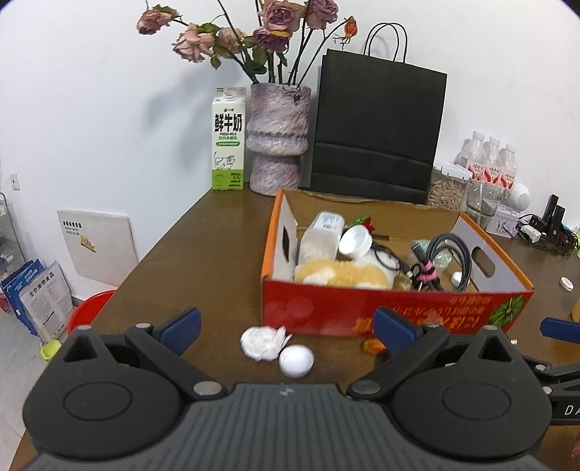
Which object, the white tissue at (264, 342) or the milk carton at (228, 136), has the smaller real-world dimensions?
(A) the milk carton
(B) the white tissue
B
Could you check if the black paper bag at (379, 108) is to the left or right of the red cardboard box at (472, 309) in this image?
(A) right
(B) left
B
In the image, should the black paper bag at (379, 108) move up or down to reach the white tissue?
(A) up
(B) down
B
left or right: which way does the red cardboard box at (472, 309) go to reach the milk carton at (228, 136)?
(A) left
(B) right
A
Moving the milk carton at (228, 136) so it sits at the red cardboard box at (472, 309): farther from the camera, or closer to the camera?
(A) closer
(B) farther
A
